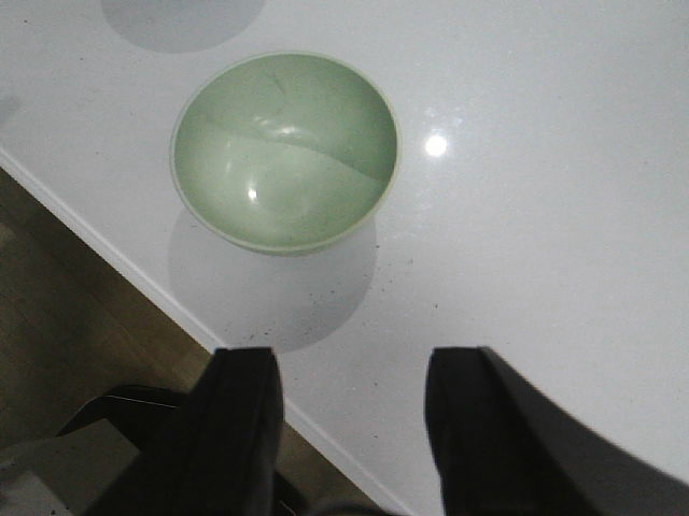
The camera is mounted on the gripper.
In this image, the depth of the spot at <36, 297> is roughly 106 cm.
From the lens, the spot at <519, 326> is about 33 cm away.
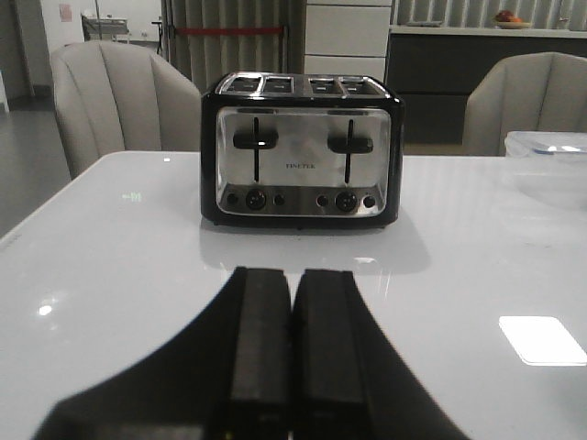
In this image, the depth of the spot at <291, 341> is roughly 9 cm.
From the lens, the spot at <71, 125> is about 136 cm away.
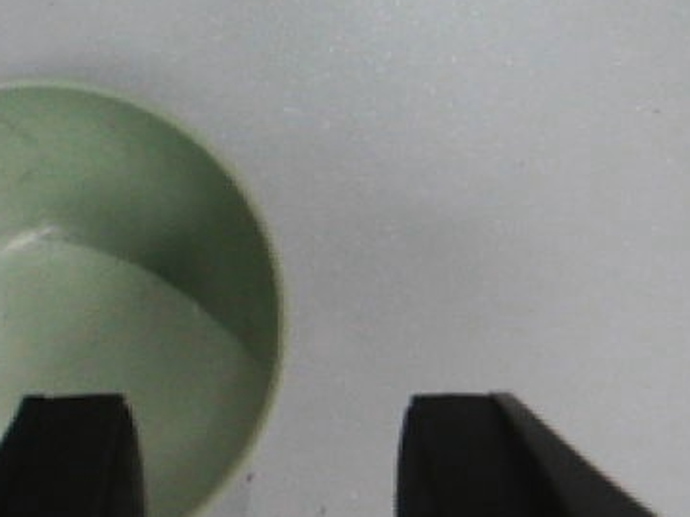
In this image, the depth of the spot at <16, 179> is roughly 26 cm.
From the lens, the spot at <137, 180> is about 26 cm away.
